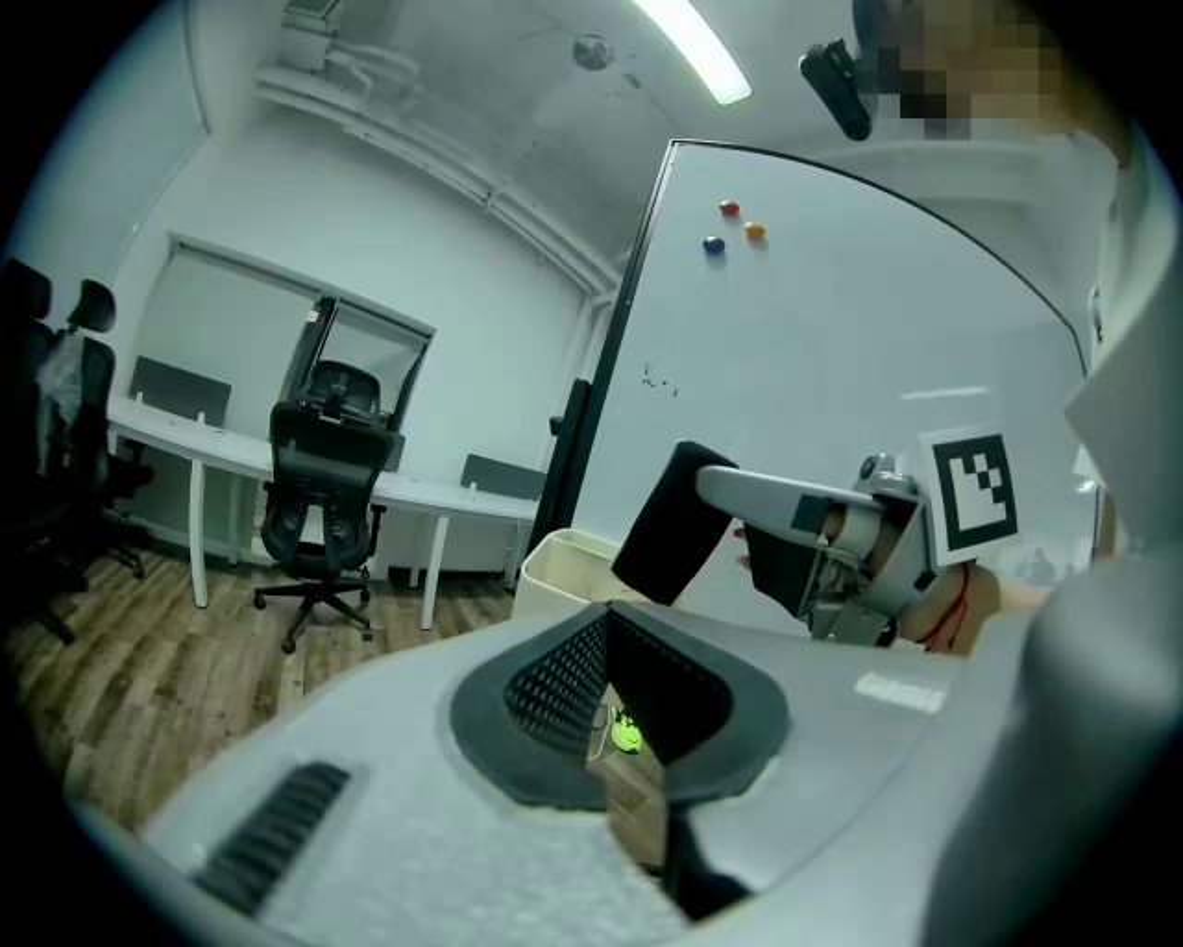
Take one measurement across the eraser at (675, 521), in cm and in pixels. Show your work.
True size ≈ 5.5 cm
Edge pixels: (645, 505), (716, 544)
Size in the image = √((716 − 645)² + (544 − 505)²) = 81 px
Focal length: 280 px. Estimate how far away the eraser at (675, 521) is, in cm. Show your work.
Distance = focal length × true size ÷ size in the image = 280 × 5.5 ÷ 81 = 19.0 cm
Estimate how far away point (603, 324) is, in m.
2.56
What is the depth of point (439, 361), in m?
1.78
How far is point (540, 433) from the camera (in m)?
2.43
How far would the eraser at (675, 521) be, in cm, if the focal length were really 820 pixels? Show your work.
Distance = focal length × true size ÷ size in the image = 820 × 5.5 ÷ 81 = 55.7 cm
